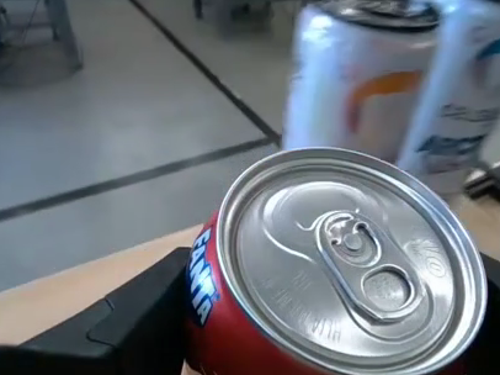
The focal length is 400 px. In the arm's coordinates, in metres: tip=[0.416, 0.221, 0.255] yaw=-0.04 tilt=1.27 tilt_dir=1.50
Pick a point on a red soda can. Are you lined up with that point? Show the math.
Red soda can: pixel (336, 263)
Going straight down, the gripper lands at: (311, 267)
Gap right in the picture: about 0.000 m
Gap up in the picture: about -0.020 m
Picture right, in the arm's axes = (cos(yaw), sin(yaw)) = (cos(-0.04), sin(-0.04)) = (0.999, -0.040)
Picture up, in the arm's axes = (-sin(yaw), cos(yaw)) = (0.040, 0.999)
Move = gap right * picture right + gap up * picture up = 0.000 * (0.999, -0.040) + (-0.020) * (0.040, 0.999) = (-0.001, -0.020) m
New position = tip + move = (0.416, 0.221) + (-0.001, -0.020) = (0.415, 0.201) m
Length of the move = sqrt((-0.001)^2 + (-0.020)^2) = 0.02002 m
Lined up (within 0.02 m)? 0.02002 >= 0.02, so no
